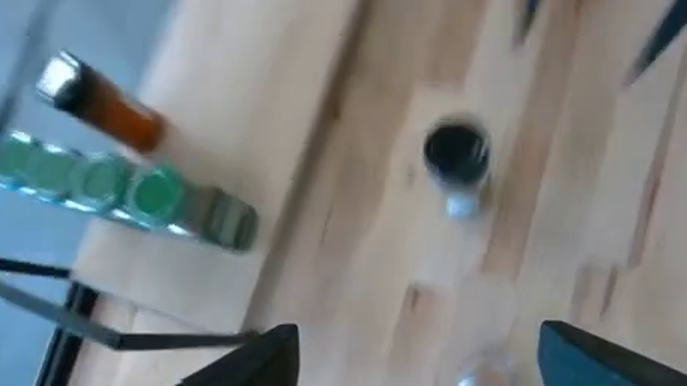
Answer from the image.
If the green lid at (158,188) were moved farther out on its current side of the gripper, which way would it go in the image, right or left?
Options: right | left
left
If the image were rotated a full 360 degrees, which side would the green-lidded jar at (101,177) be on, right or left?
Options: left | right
left
